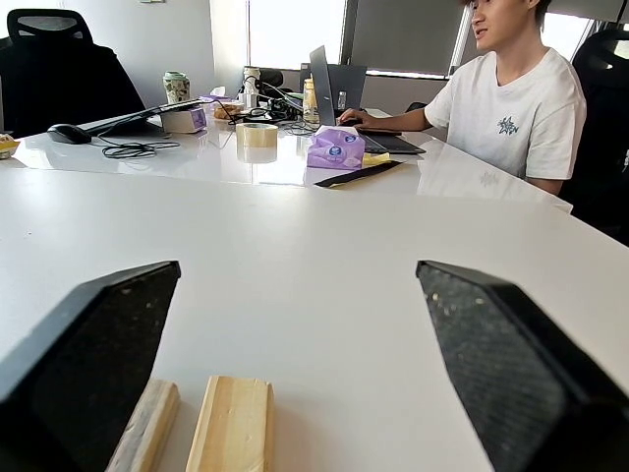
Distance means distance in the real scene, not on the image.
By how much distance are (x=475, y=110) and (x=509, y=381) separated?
971 millimetres

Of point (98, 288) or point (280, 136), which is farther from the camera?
point (280, 136)

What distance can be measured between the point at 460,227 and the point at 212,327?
33.1 centimetres

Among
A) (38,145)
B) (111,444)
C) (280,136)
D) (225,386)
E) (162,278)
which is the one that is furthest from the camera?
(280,136)

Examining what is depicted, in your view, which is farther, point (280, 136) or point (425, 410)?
point (280, 136)

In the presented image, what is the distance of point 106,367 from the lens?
6.4 cm

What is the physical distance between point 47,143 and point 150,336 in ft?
2.675

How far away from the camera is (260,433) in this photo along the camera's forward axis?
0.440 feet

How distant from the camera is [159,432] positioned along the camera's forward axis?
0.141 meters

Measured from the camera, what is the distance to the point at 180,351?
19.6 centimetres

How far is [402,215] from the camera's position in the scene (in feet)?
1.356

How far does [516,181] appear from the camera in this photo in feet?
2.019

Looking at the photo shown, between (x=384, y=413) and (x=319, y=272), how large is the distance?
0.140 metres

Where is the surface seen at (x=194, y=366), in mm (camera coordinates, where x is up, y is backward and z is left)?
(-71, -187, 72)

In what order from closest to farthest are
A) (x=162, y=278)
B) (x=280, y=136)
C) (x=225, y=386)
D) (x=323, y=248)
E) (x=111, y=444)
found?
(x=111, y=444)
(x=162, y=278)
(x=225, y=386)
(x=323, y=248)
(x=280, y=136)

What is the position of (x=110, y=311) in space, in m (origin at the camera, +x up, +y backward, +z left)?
(-0.013, -0.066, 0.044)

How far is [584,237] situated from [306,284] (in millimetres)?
385

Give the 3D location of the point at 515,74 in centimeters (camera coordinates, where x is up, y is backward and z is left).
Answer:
(44.4, -74.3, -51.4)

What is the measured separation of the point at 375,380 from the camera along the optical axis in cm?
18.6

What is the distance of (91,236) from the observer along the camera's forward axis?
0.319m

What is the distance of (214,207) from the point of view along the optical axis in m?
0.400

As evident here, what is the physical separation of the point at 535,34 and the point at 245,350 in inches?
37.87

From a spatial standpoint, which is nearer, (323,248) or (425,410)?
(425,410)
